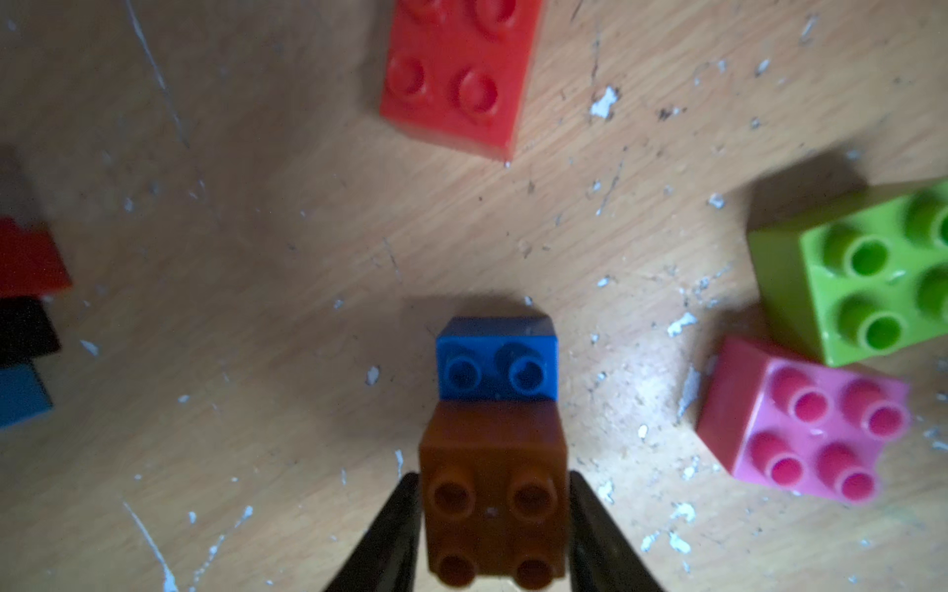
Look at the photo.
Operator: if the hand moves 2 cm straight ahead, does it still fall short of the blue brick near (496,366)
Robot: nope
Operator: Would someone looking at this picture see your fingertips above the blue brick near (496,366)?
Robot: nope
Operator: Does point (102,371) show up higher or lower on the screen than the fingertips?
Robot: higher
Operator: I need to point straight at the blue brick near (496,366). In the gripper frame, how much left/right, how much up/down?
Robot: right: 0.3 cm and up: 3.4 cm
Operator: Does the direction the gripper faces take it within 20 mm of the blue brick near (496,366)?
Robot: nope
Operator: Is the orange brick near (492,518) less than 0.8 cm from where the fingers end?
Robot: nope
